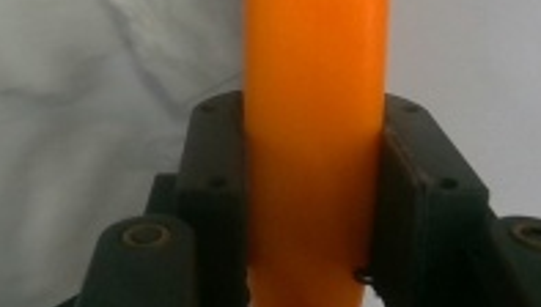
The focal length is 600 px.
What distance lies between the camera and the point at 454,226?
3.02 inches

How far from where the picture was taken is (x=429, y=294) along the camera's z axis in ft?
0.260

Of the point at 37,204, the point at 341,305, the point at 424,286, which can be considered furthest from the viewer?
the point at 37,204

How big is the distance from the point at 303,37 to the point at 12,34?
0.090 meters

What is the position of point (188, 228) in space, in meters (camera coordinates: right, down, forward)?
(-0.010, 0.009, 0.074)

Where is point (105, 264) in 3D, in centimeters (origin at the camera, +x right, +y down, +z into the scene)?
(-1.8, 1.2, 6.7)

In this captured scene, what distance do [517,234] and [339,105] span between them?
30mm

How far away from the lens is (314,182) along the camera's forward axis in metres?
0.092

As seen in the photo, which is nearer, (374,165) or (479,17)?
(374,165)

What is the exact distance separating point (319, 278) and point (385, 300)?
12 mm

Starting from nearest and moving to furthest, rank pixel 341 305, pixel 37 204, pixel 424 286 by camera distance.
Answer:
pixel 424 286, pixel 341 305, pixel 37 204

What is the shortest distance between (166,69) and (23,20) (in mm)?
37

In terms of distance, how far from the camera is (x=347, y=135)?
9.0cm

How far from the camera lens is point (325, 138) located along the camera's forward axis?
0.090 metres

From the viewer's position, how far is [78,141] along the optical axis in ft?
0.491

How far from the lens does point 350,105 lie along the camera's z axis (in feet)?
0.292

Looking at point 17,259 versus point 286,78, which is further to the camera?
point 17,259

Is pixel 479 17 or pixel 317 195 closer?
pixel 317 195

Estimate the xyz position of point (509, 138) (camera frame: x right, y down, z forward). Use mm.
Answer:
(67, -5, 171)

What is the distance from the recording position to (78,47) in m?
0.147

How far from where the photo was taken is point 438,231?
0.077 meters

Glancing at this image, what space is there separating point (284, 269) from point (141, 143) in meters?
0.070

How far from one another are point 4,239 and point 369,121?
10.5 cm
